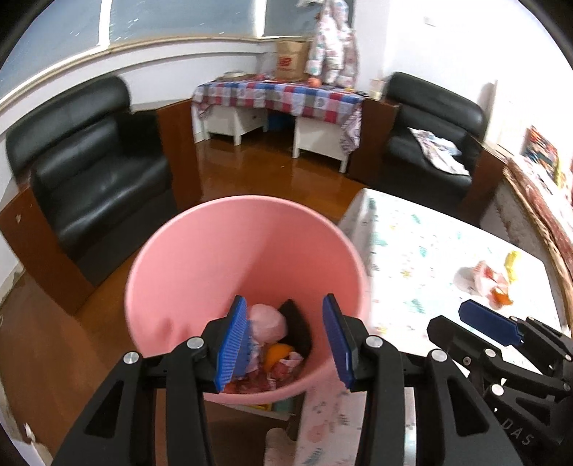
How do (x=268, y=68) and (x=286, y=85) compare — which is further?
(x=268, y=68)

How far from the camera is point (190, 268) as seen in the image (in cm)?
26.9

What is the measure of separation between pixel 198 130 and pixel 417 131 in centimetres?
172.7

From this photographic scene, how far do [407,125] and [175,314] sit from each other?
5.494 ft

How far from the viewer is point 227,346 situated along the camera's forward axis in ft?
0.26

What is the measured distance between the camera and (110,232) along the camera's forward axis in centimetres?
66.2

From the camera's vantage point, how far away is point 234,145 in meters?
1.72

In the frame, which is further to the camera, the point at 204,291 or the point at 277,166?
the point at 277,166

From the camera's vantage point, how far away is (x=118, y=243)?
2.340 ft

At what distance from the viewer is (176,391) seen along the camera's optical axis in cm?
4.9

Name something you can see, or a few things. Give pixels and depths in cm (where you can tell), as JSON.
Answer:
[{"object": "clear plastic bag", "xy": [265, 321]}, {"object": "checked-cloth side table", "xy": [280, 99], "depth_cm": 127.5}, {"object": "orange scrap", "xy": [276, 352], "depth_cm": 29.8}, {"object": "pink bin", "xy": [200, 273], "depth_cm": 29.0}]

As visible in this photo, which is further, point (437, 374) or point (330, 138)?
point (330, 138)

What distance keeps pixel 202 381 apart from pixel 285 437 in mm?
358

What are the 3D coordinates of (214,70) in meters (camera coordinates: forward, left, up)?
(1.493, 0.614, 1.414)

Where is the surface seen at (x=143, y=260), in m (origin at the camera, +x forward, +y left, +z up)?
(0.194, 0.146, -0.026)

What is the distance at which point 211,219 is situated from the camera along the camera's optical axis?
0.870 ft

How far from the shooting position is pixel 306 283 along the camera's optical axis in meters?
0.31

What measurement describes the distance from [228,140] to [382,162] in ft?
4.23
